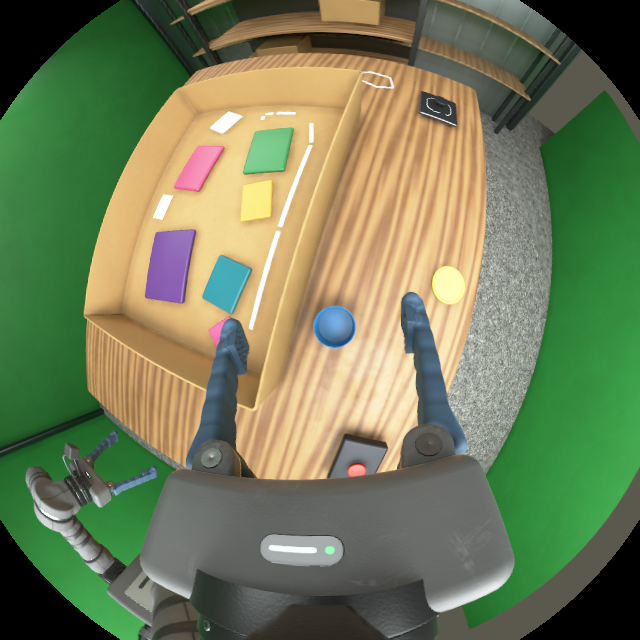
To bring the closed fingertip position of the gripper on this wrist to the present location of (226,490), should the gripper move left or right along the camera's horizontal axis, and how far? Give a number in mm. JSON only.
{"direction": "left", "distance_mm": 27}

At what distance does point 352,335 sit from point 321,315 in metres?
0.093

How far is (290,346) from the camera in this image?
547mm

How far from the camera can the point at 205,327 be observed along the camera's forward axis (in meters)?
0.571

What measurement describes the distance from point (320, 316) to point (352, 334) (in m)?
0.088

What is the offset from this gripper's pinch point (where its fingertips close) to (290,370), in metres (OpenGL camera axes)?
(-0.075, -0.125, -0.380)

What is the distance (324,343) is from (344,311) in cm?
9.7

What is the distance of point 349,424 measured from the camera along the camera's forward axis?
0.547 metres

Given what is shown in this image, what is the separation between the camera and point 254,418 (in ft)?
1.880

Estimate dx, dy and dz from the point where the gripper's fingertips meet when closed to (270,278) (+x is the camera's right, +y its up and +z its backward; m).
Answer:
(-0.123, 0.105, -0.370)

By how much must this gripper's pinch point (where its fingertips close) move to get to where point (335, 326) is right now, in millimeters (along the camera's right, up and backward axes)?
(36, -14, -363)

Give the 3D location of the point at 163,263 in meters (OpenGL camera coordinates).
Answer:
(-0.475, 0.172, -0.562)

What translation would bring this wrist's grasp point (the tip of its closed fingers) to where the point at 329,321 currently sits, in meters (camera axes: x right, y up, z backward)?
(0.022, -0.002, -0.364)

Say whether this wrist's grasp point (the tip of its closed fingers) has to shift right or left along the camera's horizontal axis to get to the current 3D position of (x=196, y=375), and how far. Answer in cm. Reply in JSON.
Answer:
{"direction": "left", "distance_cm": 26.8}

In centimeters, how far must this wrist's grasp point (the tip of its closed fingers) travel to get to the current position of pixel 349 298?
36.9

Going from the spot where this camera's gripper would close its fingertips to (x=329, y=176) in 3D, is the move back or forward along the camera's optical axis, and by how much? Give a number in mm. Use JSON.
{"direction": "forward", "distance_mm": 231}

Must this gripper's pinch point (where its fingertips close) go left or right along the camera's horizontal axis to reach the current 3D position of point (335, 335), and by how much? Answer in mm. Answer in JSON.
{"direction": "right", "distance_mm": 36}

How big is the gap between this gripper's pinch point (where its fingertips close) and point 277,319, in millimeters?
207

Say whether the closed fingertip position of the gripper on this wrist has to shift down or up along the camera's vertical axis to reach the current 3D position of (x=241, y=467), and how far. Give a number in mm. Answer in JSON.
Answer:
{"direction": "down", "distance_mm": 55}

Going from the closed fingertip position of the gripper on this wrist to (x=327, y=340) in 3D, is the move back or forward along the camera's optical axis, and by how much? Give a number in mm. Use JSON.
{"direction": "forward", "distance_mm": 361}
